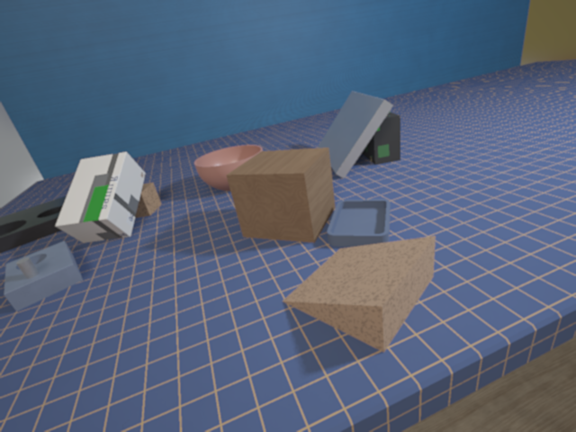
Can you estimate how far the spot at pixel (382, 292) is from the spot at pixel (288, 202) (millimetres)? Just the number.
127
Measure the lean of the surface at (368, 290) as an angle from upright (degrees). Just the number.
66
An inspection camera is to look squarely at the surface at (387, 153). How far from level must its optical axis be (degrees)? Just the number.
0
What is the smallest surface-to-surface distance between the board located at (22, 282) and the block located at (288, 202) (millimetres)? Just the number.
152
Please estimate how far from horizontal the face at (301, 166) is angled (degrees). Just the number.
0
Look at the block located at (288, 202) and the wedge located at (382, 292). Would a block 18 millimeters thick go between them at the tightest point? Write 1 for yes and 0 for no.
1
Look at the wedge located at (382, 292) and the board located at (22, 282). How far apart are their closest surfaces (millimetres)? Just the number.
200
